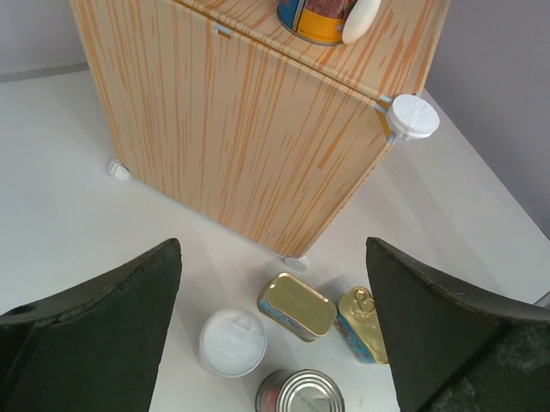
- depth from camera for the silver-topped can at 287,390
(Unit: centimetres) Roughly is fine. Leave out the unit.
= 33
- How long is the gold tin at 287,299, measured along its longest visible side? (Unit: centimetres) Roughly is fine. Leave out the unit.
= 10
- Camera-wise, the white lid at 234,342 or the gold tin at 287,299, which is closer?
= white lid
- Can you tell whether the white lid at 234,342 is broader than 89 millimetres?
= no
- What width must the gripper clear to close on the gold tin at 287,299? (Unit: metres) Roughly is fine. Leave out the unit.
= 0.06
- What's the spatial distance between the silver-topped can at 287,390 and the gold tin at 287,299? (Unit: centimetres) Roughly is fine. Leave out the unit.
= 12
